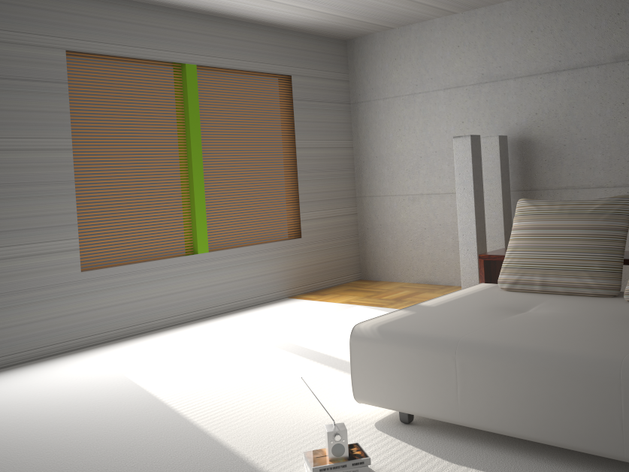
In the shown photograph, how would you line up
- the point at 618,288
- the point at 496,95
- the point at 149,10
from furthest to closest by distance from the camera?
1. the point at 496,95
2. the point at 149,10
3. the point at 618,288

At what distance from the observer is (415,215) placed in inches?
319

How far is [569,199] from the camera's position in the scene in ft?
22.3

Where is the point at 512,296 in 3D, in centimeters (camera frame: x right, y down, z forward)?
(127, 38, 424)

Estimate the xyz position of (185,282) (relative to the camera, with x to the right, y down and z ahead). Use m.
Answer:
(-1.29, 0.46, 6.70)

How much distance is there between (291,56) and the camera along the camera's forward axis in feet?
25.5

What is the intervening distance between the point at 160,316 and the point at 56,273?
3.75ft

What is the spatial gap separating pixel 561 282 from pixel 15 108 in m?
4.39

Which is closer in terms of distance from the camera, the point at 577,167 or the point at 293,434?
the point at 293,434

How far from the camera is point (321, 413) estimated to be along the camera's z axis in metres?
3.88

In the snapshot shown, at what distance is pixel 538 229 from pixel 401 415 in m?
1.61

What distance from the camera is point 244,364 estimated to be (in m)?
5.03

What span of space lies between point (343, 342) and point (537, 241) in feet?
6.20

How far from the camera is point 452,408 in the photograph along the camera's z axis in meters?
3.31

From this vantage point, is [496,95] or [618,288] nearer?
[618,288]

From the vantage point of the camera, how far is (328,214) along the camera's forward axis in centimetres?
827

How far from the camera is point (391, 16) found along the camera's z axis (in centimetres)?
740

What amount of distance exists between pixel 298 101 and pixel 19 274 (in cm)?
377

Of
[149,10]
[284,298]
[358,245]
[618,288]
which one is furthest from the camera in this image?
[358,245]

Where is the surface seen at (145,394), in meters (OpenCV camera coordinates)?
(-1.11, 1.04, 4.48)

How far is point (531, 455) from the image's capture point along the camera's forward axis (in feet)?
10.3

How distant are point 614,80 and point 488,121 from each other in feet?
4.61

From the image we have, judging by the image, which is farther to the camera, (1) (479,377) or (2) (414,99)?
(2) (414,99)
